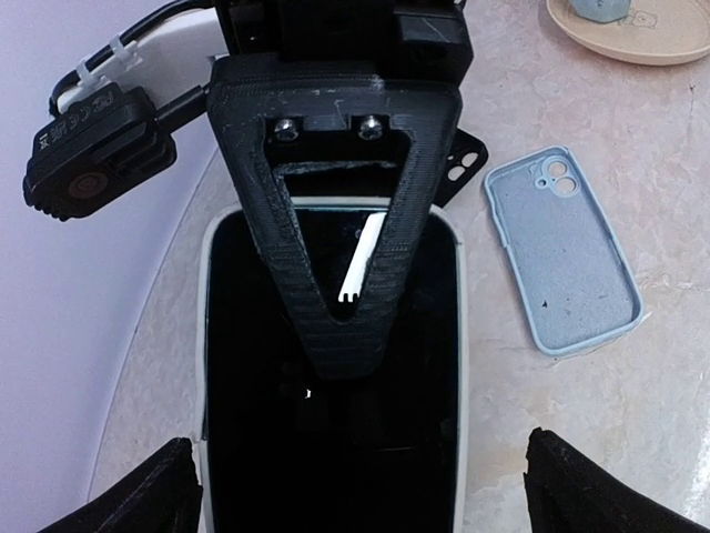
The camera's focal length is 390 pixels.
From the lens, the spot at pixel (538, 178) is about 27 cm away.
From where the picture was taken, the spot at pixel (69, 181) is about 10 cm away.
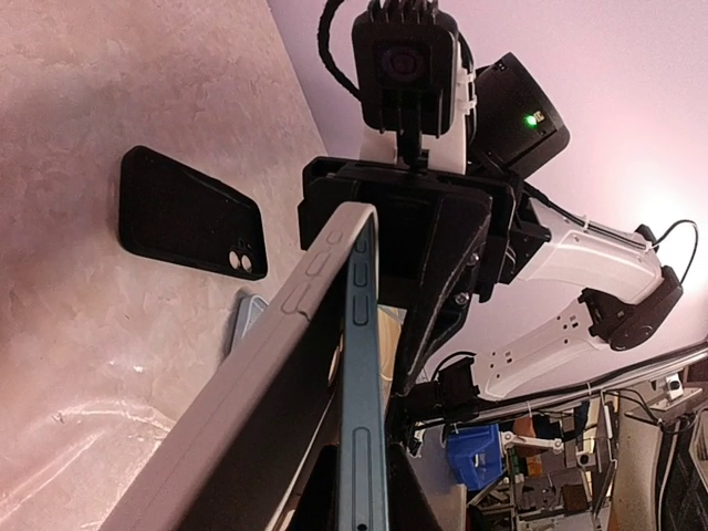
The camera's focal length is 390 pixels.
From the lens, the spot at pixel (670, 282) is about 31 cm away.
From where the picture was taken, the spot at pixel (95, 84) is about 20 cm away.
